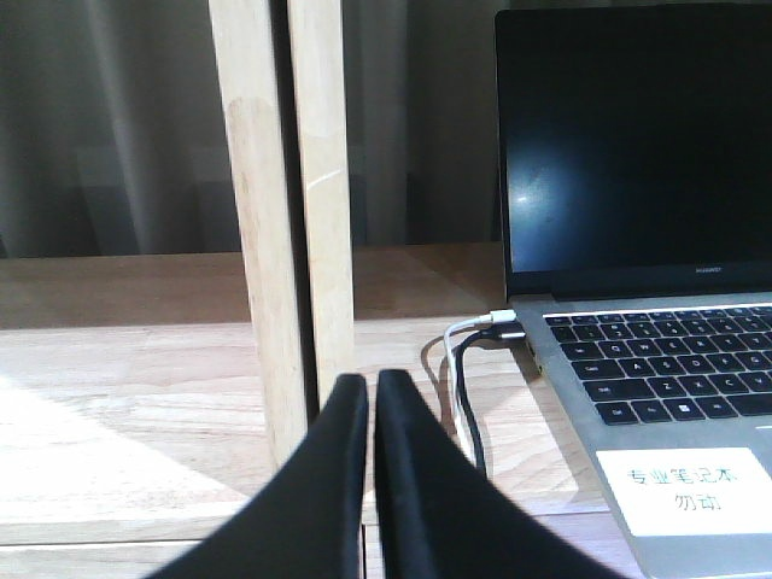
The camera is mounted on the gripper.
Give the along-axis distance from the fingertip plane to the laptop at (x=651, y=241). [centimeters]
Answer:
32.3 cm.
The wooden shelf post at (x=284, y=217) is the target. How far do I shift sideways and vertically to align? [centimeters]
Answer:
3.3 cm to the left, 0.4 cm up.
Find the depth of the wooden shelf post at (x=284, y=217). [centimeters]
Answer:
23.1 cm.
Horizontal alignment with the laptop at (x=651, y=241) requires moving which way, left or right?
Answer:
Right.
